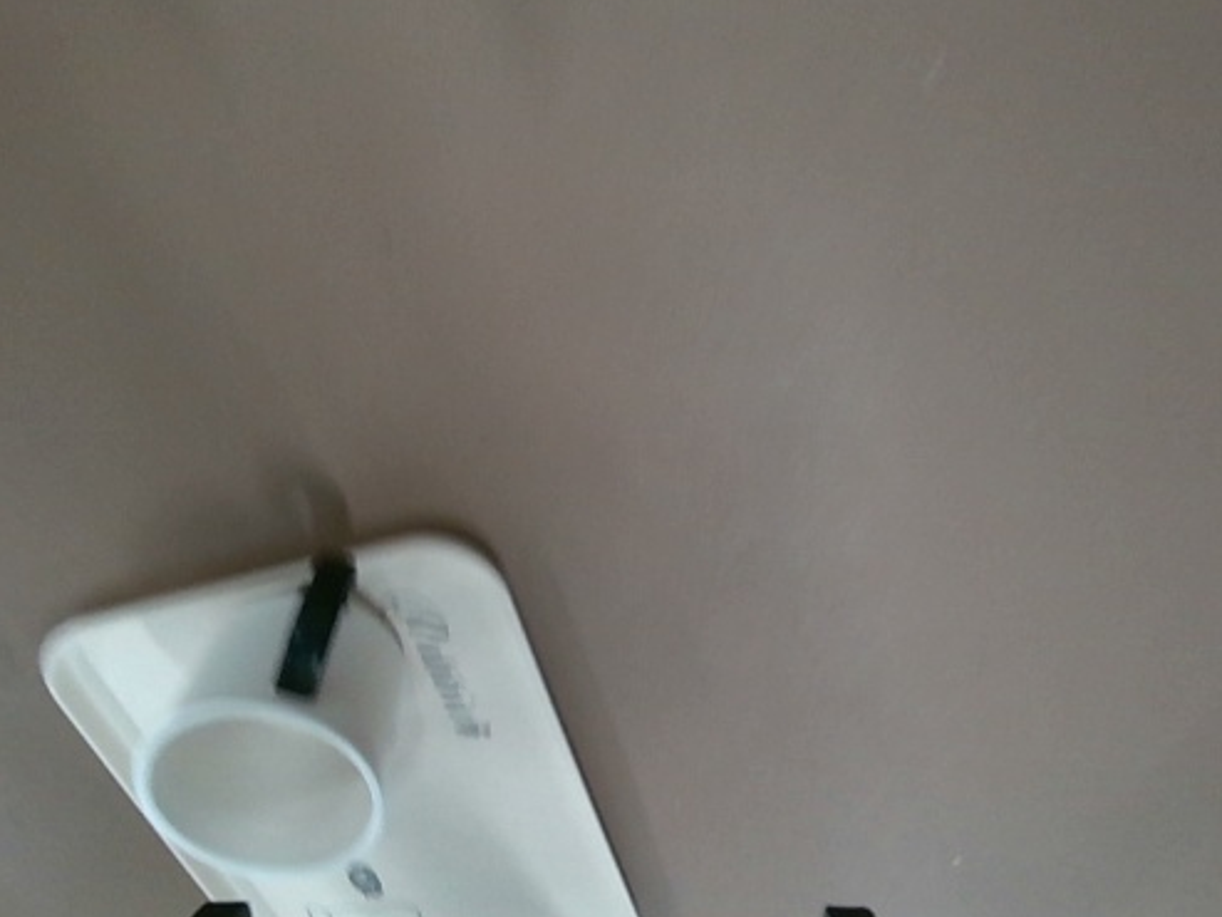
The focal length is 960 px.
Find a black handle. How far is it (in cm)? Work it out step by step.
Pixel: (328, 591)
Opposite edges: (294, 694), (340, 552)
Size in pixels = √((340 − 294)² + (694 − 552)²) = 149 px
Real size ≈ 5.9 cm
Distance from the camera = focal length × real size / size in pixels = 960 × 5.9 / 149 = 38.0 cm
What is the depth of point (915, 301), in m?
0.35
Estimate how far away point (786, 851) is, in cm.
51.2
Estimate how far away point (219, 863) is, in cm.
39.2
